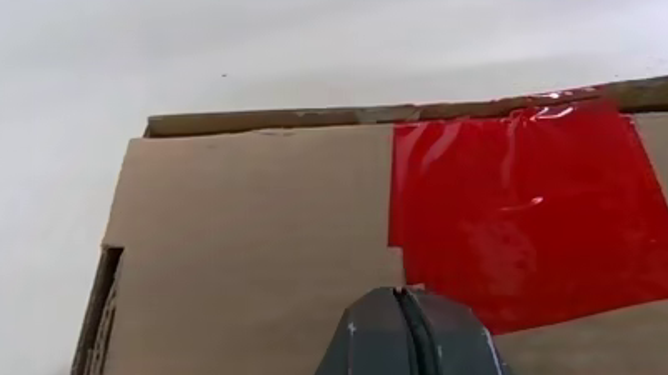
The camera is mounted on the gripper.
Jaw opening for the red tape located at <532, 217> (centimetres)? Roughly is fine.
I'd estimate 5 centimetres.
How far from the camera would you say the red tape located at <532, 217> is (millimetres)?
It's about 114 millimetres away.
